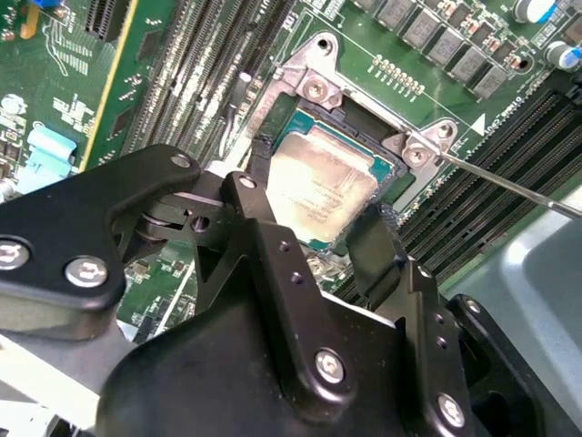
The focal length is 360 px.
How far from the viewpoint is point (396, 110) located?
13.4cm

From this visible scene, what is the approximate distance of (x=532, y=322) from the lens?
141mm

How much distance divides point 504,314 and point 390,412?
0.111 metres

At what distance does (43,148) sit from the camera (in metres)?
0.147

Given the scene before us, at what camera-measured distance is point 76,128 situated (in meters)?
0.147

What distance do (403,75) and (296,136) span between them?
0.043 metres

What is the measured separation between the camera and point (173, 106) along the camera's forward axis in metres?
0.136

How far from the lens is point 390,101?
0.132 metres

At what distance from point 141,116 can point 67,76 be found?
0.031 metres

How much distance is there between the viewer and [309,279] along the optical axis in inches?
3.14

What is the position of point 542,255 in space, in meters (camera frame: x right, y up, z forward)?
(0.108, -0.016, 0.152)

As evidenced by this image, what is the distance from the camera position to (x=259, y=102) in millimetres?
135

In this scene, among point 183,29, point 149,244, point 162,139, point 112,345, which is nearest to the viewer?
point 112,345

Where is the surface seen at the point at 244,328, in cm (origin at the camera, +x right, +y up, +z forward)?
(-0.9, -2.1, 6.8)

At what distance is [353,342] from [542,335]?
101 mm

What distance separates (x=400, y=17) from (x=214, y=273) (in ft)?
0.325

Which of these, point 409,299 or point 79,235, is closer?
point 79,235

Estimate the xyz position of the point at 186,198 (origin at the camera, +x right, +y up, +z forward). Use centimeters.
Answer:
(-2.8, 0.5, 9.8)

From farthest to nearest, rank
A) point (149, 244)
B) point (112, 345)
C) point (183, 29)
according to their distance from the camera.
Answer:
point (183, 29)
point (149, 244)
point (112, 345)

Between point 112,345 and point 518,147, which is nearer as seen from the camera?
point 112,345

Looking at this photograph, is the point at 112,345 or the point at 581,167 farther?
the point at 581,167

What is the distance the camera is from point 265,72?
5.06 inches

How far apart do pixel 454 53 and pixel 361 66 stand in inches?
1.21
